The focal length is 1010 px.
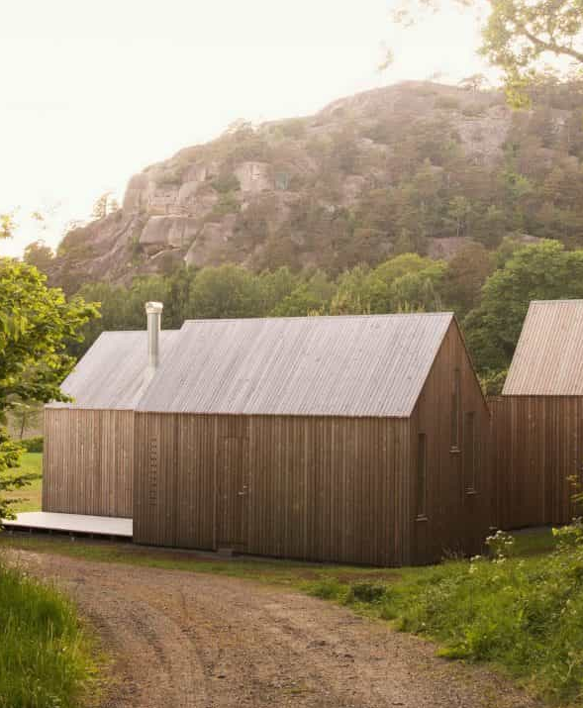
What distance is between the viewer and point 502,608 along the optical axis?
11.0m

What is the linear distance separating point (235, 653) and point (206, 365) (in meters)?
12.1

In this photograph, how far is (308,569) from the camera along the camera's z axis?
61.5 feet

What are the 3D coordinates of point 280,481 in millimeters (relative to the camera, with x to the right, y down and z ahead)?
(-214, 2421, 20176)

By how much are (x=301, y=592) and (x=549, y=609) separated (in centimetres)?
542

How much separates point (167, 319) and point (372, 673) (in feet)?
215

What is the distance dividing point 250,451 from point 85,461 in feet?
25.4

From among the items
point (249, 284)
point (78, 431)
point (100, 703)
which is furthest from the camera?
point (249, 284)

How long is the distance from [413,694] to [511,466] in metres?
15.2

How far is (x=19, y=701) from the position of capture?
7666 millimetres

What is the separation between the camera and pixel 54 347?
37.4 ft

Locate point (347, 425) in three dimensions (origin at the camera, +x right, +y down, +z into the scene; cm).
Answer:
(105, 129, 1934)

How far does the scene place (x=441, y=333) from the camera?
19655 millimetres

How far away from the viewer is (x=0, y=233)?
1107cm

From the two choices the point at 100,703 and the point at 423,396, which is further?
the point at 423,396

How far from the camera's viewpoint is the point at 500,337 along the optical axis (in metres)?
50.3

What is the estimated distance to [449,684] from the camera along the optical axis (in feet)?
30.0

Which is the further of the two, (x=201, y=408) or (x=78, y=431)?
(x=78, y=431)

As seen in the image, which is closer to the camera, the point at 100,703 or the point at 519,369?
the point at 100,703

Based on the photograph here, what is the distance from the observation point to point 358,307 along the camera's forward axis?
54.3 meters

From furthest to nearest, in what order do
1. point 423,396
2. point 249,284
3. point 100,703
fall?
point 249,284 → point 423,396 → point 100,703

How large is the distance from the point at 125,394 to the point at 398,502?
964cm

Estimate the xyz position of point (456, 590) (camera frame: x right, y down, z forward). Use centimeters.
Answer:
(196, 276, 1253)
